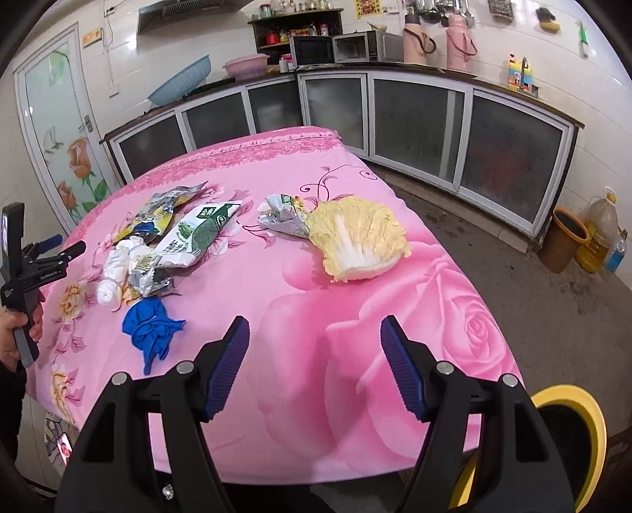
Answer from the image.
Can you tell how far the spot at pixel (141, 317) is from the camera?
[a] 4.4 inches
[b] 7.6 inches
[b] 7.6 inches
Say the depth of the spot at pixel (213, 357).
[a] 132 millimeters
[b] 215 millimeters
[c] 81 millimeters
[c] 81 millimeters
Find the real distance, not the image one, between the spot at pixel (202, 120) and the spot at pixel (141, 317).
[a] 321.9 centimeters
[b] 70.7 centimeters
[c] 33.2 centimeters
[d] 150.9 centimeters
[d] 150.9 centimeters
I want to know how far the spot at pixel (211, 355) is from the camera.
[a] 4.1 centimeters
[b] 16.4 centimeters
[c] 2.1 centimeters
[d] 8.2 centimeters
[d] 8.2 centimeters
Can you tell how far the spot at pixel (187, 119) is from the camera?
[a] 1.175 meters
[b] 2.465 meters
[a] 1.175 meters
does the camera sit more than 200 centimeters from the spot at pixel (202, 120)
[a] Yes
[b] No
[b] No
